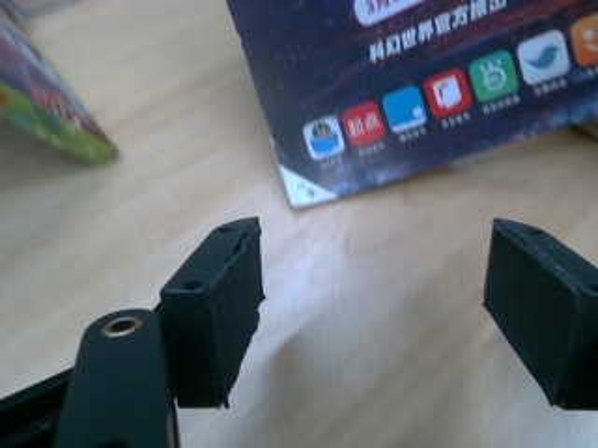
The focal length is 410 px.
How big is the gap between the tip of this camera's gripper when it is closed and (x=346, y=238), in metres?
0.024

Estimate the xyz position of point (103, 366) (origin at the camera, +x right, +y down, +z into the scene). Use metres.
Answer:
(-0.027, 0.020, 0.058)

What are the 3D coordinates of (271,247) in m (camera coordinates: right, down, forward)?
(-0.009, 0.008, 0.137)

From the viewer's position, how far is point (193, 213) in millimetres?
149

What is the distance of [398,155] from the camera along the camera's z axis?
0.451 feet

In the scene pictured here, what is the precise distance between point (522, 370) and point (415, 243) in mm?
48

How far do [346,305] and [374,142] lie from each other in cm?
5.6

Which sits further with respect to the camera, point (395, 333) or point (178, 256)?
point (178, 256)

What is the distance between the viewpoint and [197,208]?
0.150 meters

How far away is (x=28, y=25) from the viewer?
0.241m

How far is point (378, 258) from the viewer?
0.129 meters

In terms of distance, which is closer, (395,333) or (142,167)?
(395,333)

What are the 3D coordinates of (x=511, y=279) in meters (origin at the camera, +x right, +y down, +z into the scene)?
(0.044, 0.012, 0.081)

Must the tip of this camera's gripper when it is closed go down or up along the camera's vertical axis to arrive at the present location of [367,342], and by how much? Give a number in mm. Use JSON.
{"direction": "down", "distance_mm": 26}

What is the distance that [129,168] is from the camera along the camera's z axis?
0.543 ft

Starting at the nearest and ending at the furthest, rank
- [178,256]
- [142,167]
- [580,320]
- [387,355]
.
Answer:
[580,320], [387,355], [178,256], [142,167]

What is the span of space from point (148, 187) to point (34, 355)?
65 millimetres

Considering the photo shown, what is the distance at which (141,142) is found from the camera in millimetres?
174

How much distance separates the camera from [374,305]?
0.394 feet

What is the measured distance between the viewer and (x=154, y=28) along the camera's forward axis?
0.743 feet

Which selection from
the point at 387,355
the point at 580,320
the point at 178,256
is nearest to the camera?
the point at 580,320

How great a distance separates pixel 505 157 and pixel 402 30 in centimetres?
6.1

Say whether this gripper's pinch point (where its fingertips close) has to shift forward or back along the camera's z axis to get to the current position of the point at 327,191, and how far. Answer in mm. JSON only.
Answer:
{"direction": "forward", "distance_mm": 33}

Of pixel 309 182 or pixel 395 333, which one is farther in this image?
pixel 309 182

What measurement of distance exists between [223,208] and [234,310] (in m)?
0.075

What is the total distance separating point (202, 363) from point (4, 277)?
0.357 feet

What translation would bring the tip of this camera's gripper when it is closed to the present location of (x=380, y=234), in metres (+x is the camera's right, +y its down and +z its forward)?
(0.007, -0.004, 0.022)
